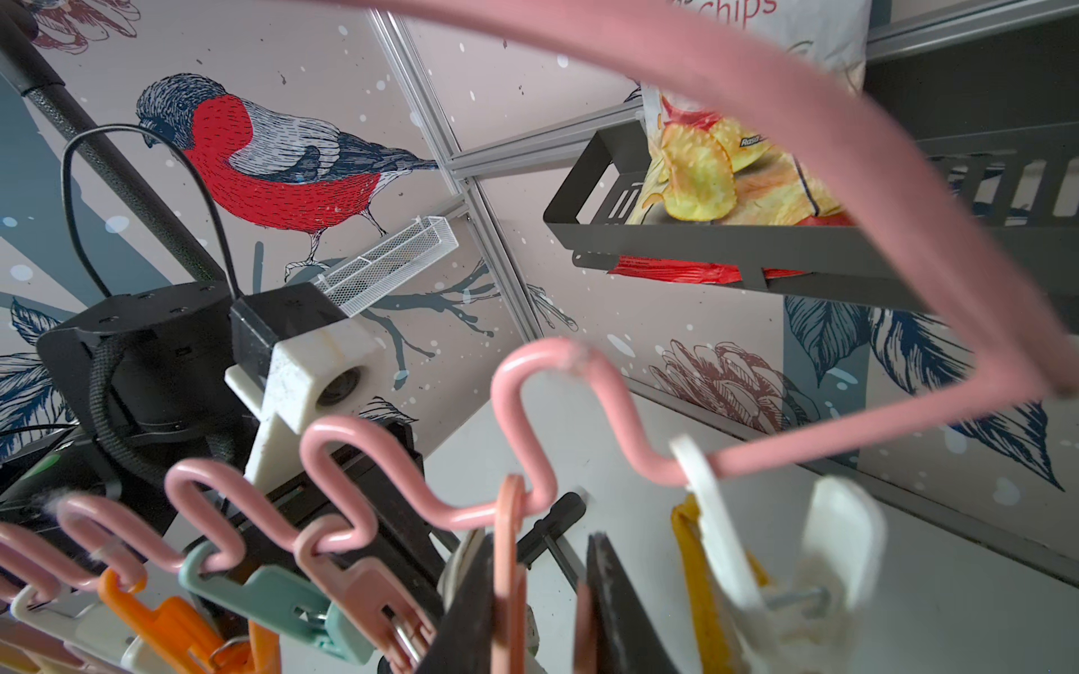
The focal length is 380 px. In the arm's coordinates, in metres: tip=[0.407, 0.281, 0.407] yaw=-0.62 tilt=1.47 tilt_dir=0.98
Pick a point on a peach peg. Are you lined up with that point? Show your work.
Peach peg: at (509, 542)
Spot straight below the gripper: (543, 548)
Gap right in the image ≈ -0.004 m
Gap up in the image ≈ -0.005 m
Image right, in the arm's axes = (cos(yaw), sin(yaw)) = (cos(-0.62), sin(-0.62)) = (0.814, -0.581)
Image up, in the arm's axes = (-sin(yaw), cos(yaw)) = (0.581, 0.814)
Move = gap right × image right + gap up × image up = -0.004 × (0.814, -0.581) + (-0.005) × (0.581, 0.814) = (-0.006, -0.002) m
New position = tip + move = (0.407, 0.281) + (-0.006, -0.002) = (0.401, 0.279) m
Length of the move = √((-0.006)² + (-0.002)²) = 0.006 m
Lined up (within 0.02 m)? 0.006 < 0.02, so yes
